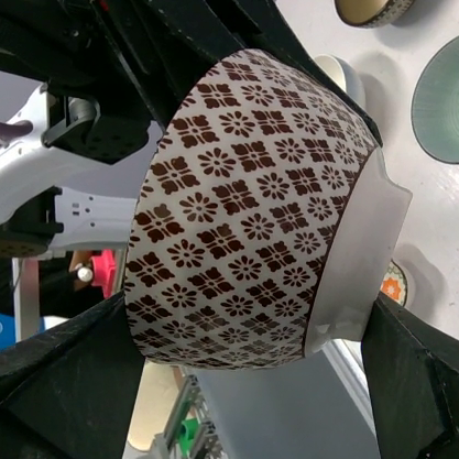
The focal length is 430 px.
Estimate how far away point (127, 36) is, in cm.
17.8
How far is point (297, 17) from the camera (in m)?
0.68
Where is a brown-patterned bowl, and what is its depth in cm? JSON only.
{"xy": [268, 206], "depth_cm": 10.0}
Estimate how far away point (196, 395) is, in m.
1.00
